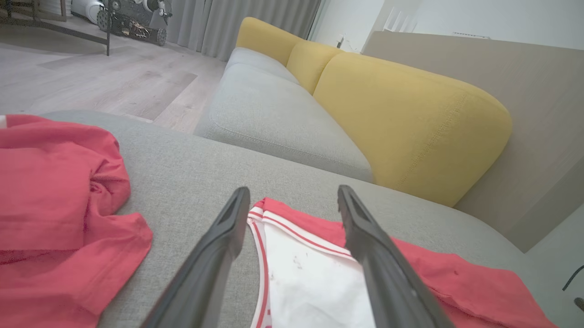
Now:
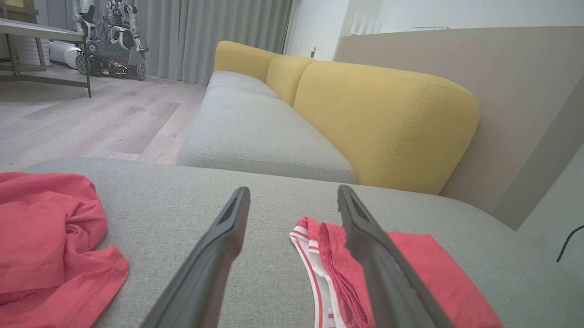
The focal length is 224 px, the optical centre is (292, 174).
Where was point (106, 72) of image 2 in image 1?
[126, 32]
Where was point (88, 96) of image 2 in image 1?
[106, 54]
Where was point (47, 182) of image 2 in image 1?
[69, 132]
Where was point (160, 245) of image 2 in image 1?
[186, 219]
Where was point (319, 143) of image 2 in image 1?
[340, 136]
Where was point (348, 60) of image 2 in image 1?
[378, 55]
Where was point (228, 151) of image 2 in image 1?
[250, 131]
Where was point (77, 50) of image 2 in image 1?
[100, 5]
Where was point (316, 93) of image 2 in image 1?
[341, 85]
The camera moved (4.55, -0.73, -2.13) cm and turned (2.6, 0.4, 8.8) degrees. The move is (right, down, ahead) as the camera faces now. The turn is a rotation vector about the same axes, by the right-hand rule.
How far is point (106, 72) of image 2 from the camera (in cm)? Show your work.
Match in image 1: (126, 32)
Lens distortion: too large to triangulate
Estimated depth ≈ 243.2 cm
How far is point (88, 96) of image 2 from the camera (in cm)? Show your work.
Match in image 1: (106, 54)
Lens distortion: too large to triangulate
Estimated depth ≈ 171.2 cm
